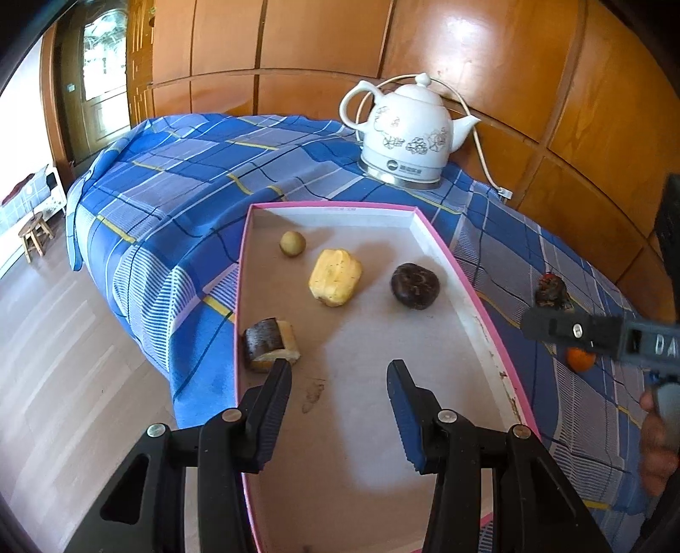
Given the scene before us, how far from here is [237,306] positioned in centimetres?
16.3

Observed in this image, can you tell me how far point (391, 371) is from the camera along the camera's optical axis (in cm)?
11.1

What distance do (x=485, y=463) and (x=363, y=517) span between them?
98mm

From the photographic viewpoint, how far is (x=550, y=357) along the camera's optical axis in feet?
0.685

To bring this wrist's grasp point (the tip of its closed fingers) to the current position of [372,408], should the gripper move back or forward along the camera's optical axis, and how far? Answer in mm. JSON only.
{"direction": "forward", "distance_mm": 30}

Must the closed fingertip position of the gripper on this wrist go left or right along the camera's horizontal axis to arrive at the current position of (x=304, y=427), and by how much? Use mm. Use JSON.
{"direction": "left", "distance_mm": 21}

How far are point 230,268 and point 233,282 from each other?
0.071 ft

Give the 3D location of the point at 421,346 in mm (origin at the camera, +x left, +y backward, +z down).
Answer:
(-65, -196, 40)

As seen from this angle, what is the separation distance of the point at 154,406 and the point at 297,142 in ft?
2.572

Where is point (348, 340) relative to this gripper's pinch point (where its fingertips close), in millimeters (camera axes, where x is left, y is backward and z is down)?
(-8, -61, -2)

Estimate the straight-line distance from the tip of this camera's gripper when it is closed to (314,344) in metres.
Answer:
0.057

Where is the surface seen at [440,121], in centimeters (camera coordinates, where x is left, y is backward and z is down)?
(-15.5, -31.1, -26.7)

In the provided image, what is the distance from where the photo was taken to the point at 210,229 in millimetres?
220

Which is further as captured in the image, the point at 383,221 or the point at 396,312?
the point at 383,221

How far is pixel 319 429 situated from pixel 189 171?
0.436 metres

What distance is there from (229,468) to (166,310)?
17.3cm

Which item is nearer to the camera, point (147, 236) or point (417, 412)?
point (417, 412)

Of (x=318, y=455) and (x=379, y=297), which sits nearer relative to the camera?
(x=318, y=455)

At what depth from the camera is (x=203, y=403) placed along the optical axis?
16.0 centimetres

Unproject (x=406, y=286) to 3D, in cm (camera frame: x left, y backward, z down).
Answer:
(-5.4, -20.3, -0.8)

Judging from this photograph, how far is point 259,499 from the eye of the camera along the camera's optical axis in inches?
4.22

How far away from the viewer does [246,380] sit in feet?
0.483

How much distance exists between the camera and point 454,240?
29.9cm

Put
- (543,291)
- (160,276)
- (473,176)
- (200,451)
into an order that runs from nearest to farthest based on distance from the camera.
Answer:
(200,451)
(160,276)
(543,291)
(473,176)

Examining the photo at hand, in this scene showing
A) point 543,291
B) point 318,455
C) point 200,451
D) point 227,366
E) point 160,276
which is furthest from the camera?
point 543,291

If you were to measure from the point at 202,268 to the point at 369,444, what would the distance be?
18.9 cm

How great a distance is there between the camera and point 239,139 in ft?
1.528
